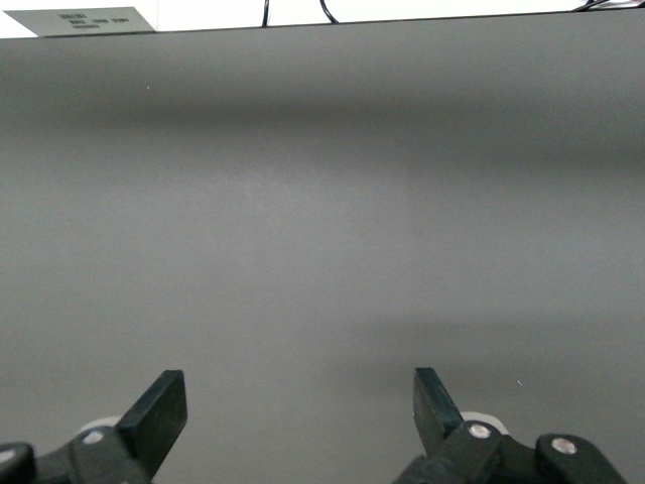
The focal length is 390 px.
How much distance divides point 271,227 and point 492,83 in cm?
33.8

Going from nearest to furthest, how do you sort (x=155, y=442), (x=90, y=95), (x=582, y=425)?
(x=155, y=442) < (x=582, y=425) < (x=90, y=95)

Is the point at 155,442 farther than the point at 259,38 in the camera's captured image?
No

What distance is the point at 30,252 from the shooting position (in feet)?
1.75

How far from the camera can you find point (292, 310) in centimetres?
51.3

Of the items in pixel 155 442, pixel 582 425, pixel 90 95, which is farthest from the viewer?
pixel 90 95

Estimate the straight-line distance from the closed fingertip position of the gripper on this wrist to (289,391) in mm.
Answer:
375

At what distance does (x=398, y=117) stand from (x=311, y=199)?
0.15 m

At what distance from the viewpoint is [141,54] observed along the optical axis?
1.713ft

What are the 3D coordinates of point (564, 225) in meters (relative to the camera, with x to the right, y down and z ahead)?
(0.303, -0.027, 0.491)

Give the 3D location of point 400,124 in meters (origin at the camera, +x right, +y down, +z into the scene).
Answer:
(0.097, -0.157, 0.503)

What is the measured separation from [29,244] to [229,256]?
0.923ft

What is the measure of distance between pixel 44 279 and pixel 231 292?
0.861ft

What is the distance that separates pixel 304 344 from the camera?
0.51m

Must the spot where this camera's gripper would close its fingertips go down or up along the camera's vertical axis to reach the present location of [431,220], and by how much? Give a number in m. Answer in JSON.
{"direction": "up", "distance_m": 0.096}

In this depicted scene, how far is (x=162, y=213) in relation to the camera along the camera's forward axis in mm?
522

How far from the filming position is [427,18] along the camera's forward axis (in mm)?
501

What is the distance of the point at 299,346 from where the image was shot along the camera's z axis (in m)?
0.51

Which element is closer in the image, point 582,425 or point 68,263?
point 582,425

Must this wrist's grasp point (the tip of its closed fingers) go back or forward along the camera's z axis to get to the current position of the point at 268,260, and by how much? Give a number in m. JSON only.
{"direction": "forward", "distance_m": 0.350}

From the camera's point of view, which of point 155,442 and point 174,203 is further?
point 174,203

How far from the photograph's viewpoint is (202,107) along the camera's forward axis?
51.8 centimetres

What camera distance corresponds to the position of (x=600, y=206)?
0.49 meters

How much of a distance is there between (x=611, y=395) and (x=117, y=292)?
657 mm

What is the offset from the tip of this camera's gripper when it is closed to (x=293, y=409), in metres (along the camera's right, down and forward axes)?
(-0.032, 0.154, 0.350)

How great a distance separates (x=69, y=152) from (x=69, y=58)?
128 millimetres

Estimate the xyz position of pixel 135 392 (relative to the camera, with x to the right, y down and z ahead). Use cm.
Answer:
(-25.8, 19.9, 52.7)
